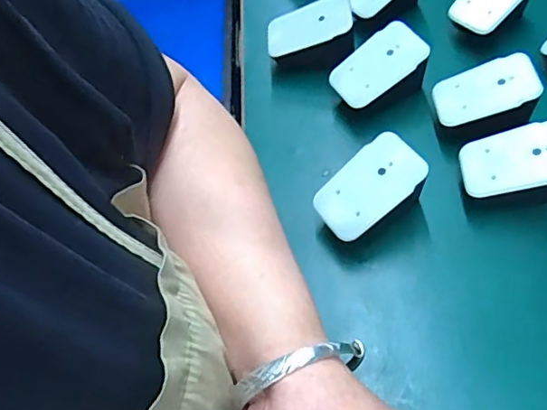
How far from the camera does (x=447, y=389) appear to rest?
287 millimetres

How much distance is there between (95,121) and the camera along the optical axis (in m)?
0.229

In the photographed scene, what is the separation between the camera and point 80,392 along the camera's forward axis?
18.9cm

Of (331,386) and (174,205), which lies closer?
(331,386)

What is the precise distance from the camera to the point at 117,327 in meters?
0.200

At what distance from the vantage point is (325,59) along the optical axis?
1.343ft

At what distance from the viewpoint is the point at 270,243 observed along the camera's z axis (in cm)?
27.4

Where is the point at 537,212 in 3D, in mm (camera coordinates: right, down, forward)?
(174, 5, 332)

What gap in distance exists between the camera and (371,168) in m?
0.328

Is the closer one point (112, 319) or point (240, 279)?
point (112, 319)

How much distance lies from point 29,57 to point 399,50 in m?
0.250

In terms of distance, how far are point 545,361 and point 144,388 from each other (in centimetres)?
21.3

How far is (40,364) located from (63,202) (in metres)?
0.059

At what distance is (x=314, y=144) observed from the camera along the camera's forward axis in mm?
396

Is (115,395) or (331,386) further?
(331,386)

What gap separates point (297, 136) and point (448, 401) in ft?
0.709

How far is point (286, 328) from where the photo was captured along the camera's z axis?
0.236 meters

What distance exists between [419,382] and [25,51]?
24.5 centimetres

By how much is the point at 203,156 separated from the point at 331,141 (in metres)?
0.125

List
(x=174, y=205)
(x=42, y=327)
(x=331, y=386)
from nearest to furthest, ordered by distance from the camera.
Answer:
(x=42, y=327) → (x=331, y=386) → (x=174, y=205)

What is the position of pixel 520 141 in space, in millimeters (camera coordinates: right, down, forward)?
(154, -40, 318)

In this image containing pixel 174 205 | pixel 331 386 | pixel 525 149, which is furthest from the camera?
pixel 525 149

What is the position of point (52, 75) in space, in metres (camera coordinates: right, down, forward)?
(-0.081, -0.048, 0.214)
